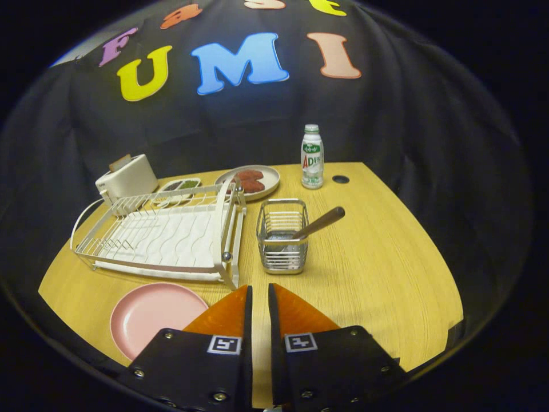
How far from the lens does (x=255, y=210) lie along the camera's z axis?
0.467 meters

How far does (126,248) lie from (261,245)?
366 millimetres

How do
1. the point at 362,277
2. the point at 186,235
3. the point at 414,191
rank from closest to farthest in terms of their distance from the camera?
the point at 362,277, the point at 186,235, the point at 414,191

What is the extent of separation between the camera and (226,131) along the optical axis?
26.07 inches

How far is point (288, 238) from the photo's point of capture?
13.51 inches

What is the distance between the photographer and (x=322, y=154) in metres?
0.483

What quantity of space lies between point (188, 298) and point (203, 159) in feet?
2.139

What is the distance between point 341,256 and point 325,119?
57.7cm

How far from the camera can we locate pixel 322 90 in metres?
0.550

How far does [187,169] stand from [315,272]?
72.5 cm

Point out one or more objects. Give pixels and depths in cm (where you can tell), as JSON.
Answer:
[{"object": "white toaster", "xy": [127, 178], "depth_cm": 47.7}, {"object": "spoon", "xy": [319, 221], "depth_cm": 20.2}, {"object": "wooden table", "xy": [380, 268], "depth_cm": 26.7}, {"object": "pink plate", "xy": [152, 313], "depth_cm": 20.7}, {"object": "small metal wire basket", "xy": [281, 235]}, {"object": "white wire dish rack", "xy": [163, 235]}]

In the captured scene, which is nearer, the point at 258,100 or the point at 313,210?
the point at 313,210

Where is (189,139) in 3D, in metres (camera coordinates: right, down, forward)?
(-0.346, -0.319, 0.673)

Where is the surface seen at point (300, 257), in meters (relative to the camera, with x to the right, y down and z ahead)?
(0.040, 0.088, 0.272)

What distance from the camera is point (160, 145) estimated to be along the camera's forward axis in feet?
2.212

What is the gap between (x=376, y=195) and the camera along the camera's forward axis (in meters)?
0.474

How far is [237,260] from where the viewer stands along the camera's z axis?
1.064ft

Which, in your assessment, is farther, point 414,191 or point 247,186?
point 414,191
